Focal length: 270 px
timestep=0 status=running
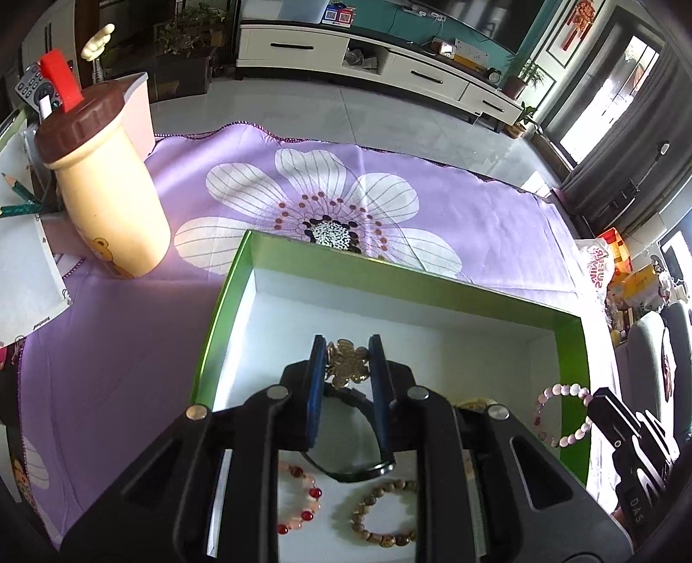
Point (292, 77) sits 1244 millimetres from the camera.
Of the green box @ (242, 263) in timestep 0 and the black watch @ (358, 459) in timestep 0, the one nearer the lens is the green box.
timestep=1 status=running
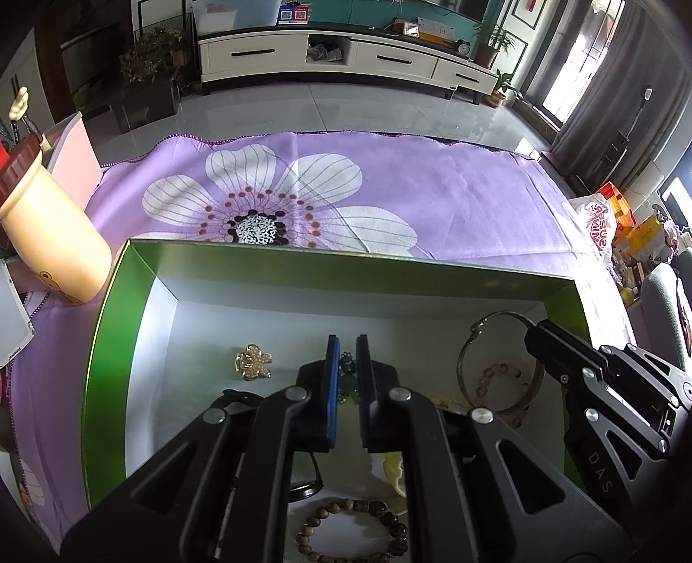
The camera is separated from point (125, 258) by 97 millimetres.
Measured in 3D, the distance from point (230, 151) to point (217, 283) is 185 millimetres.
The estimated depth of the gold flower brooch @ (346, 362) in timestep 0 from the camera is 122 millimetres.
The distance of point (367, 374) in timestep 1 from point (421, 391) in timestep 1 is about 91 millimetres.
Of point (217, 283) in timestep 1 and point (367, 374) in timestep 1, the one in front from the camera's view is point (367, 374) in timestep 1.
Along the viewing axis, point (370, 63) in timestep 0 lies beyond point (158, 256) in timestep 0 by 1070 millimetres.
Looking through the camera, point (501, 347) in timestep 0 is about 213 millimetres away.
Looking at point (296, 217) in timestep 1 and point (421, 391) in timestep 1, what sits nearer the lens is point (421, 391) in timestep 1.
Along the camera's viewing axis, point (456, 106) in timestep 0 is 1480 millimetres out.
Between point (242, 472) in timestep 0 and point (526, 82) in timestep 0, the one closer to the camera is point (242, 472) in timestep 0.
